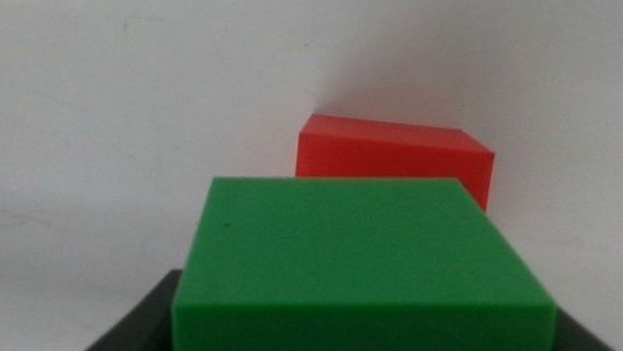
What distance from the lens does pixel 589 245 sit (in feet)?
0.720

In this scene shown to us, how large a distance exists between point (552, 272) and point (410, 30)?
95mm

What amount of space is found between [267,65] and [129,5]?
4.9 centimetres

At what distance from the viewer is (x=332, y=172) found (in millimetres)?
170

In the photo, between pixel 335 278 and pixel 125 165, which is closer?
pixel 335 278

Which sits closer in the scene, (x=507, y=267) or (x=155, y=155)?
(x=507, y=267)

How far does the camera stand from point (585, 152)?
21.4 centimetres

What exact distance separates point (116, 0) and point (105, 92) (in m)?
0.030

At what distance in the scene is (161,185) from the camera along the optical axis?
0.221 metres

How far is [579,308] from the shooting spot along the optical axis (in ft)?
0.736

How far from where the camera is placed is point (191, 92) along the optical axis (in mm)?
214

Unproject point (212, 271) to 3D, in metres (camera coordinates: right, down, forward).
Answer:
(-0.015, 0.015, 0.101)

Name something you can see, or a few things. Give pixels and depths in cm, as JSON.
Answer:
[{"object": "red cube", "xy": [394, 159], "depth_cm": 16.9}, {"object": "green cube", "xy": [361, 285], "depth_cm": 10.0}]

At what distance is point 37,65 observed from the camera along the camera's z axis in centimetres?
21.5

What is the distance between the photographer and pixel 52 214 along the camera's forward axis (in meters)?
0.226

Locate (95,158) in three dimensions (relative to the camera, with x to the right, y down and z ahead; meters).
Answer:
(-0.074, -0.006, 0.220)

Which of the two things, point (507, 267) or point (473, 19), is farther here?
point (473, 19)

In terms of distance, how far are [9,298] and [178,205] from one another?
7.2 cm
